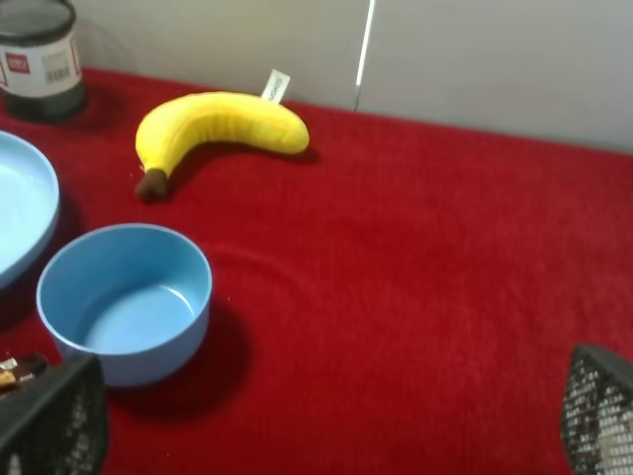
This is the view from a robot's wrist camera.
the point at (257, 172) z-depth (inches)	23.2
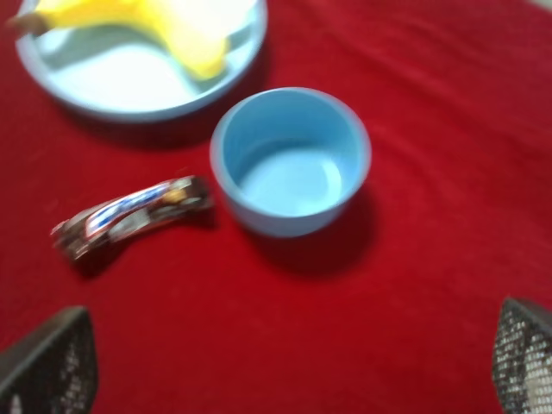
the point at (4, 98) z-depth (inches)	17.9
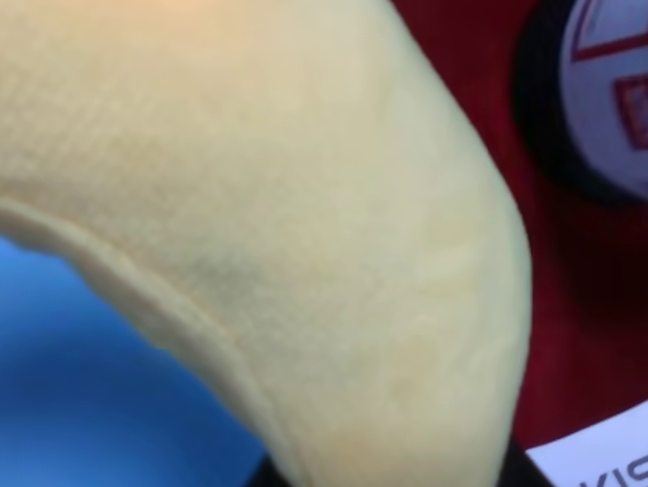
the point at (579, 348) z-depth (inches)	11.2
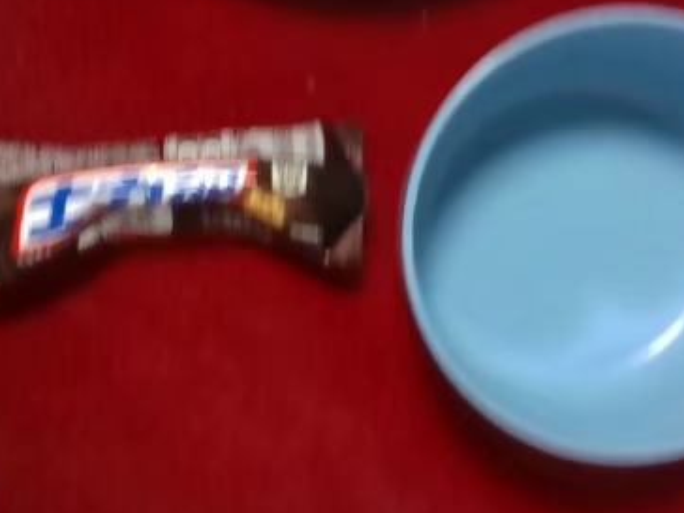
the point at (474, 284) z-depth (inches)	12.9
